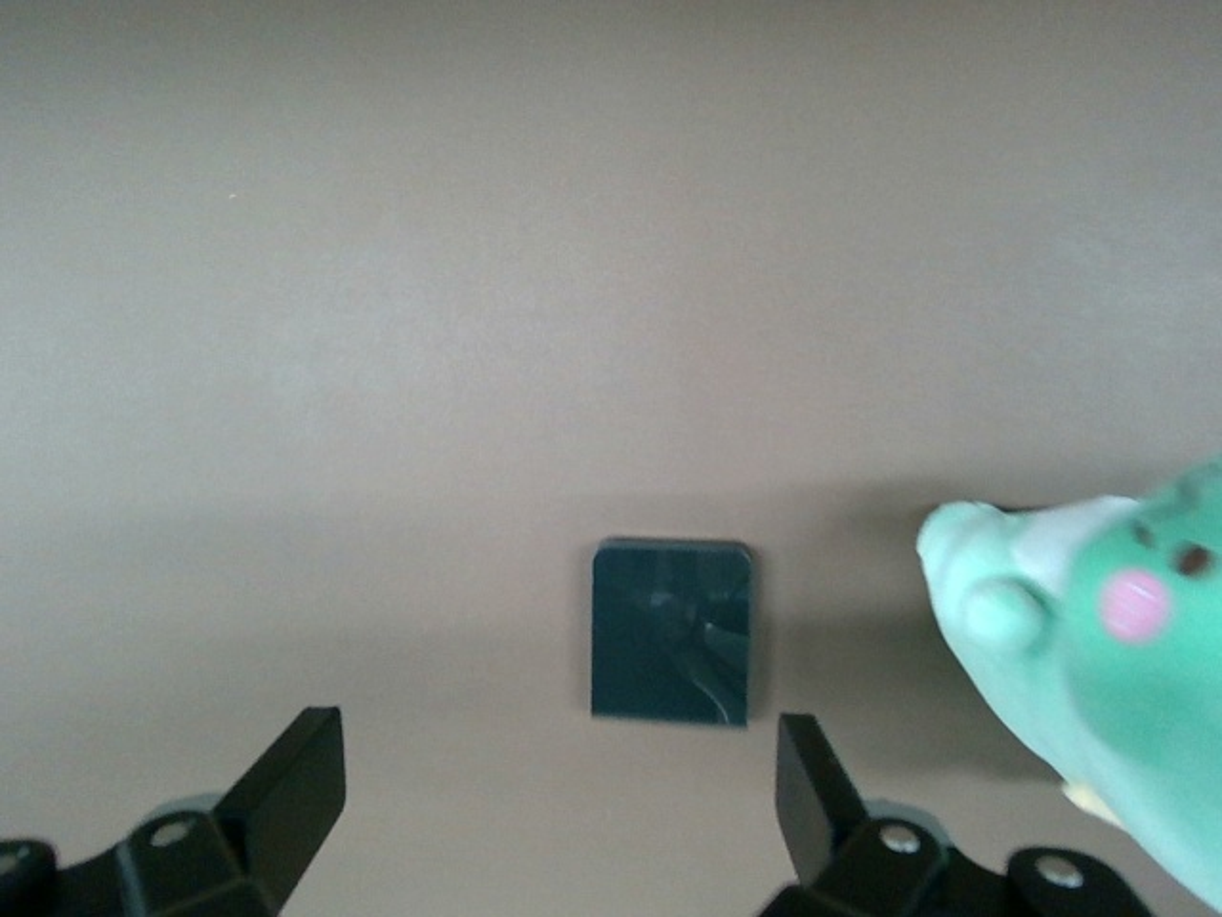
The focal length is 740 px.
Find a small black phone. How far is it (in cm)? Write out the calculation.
Position in the image: (669, 629)
Edge pixels: (669, 720), (675, 539)
Apparent size = √((675 − 669)² + (720 − 539)²) = 181 px
True size ≈ 8.5 cm
Distance from the camera = focal length × true size ÷ apparent size = 740 × 8.5 ÷ 181 = 34.8 cm
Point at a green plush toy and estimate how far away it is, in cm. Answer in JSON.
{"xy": [1108, 669], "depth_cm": 18.5}
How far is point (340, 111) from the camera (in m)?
0.35
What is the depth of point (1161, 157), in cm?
30.1
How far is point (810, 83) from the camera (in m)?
0.32
